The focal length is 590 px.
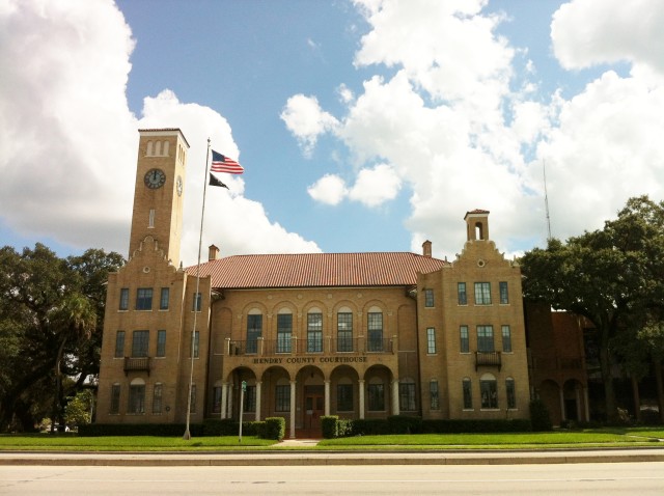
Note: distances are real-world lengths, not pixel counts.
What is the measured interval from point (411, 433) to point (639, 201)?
24.0 m

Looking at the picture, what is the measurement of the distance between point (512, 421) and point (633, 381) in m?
14.4

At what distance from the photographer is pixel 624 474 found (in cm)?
1577

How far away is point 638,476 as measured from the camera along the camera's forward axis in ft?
50.3

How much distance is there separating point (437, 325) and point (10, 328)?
29.2 metres

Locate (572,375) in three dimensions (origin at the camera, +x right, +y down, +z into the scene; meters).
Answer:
(17.46, 9.24, 43.19)

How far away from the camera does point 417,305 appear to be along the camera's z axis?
132ft

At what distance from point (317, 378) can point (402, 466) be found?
2202cm

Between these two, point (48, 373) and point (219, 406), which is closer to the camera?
point (219, 406)

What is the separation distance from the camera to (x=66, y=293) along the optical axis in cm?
4581

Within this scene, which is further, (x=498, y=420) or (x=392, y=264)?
(x=392, y=264)

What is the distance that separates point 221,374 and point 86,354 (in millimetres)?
14370

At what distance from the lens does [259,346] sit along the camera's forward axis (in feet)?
129

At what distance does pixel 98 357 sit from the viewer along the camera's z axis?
48.3 m

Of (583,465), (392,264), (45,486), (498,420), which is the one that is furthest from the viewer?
(392,264)

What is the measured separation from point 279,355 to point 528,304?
19.3 metres

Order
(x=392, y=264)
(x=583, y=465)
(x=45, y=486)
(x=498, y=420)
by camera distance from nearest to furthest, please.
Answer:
(x=45, y=486) → (x=583, y=465) → (x=498, y=420) → (x=392, y=264)

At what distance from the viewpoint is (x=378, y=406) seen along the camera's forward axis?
131 ft

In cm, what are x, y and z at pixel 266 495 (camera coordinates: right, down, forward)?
(-144, 543, 1303)

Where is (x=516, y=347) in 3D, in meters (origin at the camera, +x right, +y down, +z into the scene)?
(11.93, 6.42, 38.50)

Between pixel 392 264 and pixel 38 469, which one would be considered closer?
pixel 38 469

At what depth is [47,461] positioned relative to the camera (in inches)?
813

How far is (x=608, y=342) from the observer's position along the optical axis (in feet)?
133
